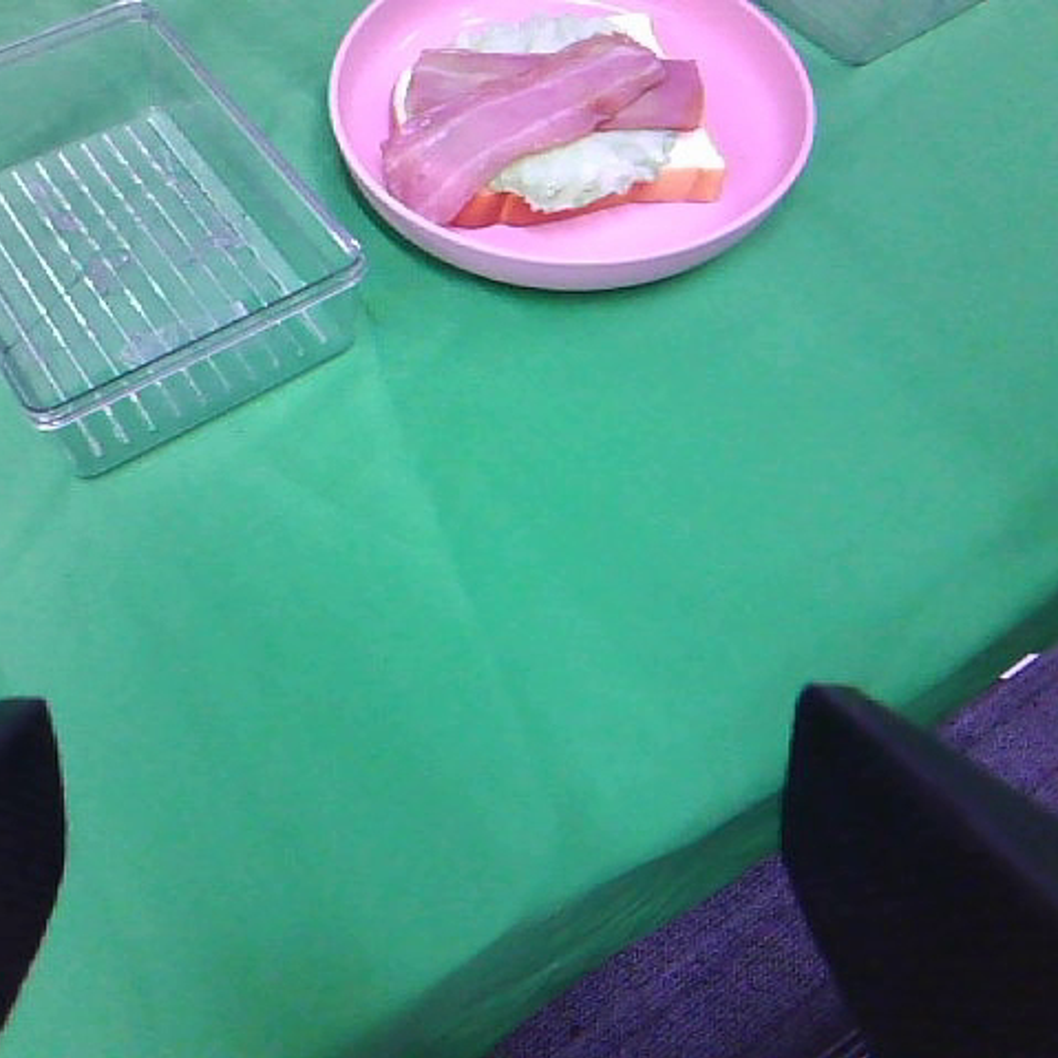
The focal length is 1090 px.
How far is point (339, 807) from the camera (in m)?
0.346
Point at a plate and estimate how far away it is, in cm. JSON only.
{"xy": [760, 111], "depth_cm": 49.5}
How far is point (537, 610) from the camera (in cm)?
38.2
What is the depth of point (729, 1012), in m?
1.015
